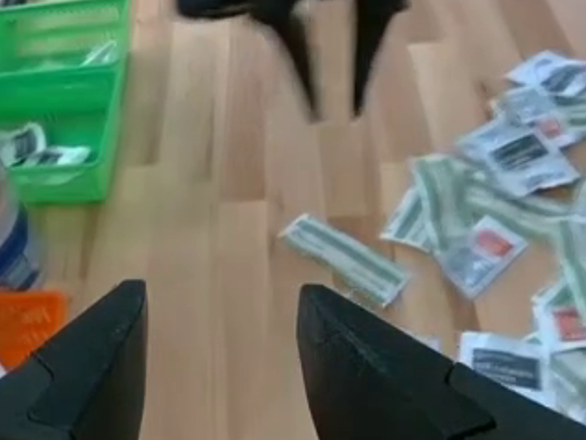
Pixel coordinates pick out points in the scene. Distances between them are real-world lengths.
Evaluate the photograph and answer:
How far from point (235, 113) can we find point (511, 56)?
25.2cm

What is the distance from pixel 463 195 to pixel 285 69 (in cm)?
21.1

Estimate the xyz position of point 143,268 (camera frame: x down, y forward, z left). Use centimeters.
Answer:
(3.7, 44.5, 11.4)

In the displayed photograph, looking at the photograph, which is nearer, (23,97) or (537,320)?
(537,320)

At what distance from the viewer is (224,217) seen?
18.67 inches

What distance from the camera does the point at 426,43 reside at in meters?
0.598

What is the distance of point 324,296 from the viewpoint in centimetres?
10.1

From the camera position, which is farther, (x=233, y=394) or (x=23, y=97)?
(x=23, y=97)

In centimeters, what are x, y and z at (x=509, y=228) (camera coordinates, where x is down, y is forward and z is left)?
(0.6, 46.0, -15.0)

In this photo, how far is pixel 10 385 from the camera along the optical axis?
0.204ft

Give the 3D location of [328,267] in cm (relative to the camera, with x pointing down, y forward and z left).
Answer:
(3.4, 44.2, -2.3)

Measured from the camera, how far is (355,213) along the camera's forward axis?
1.551 feet

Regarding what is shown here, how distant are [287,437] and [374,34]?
0.248 meters

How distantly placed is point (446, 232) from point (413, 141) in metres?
0.095

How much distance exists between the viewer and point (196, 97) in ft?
1.851

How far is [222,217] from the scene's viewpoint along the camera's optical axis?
474 mm

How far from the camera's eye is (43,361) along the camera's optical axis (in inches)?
2.72

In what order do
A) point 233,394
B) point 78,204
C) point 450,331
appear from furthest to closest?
point 78,204 > point 450,331 > point 233,394

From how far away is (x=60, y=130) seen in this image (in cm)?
53.6

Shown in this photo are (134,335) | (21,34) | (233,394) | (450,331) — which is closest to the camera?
(134,335)

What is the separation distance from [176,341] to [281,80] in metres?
0.280

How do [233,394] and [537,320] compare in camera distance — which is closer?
[233,394]

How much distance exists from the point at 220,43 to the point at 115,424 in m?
0.584
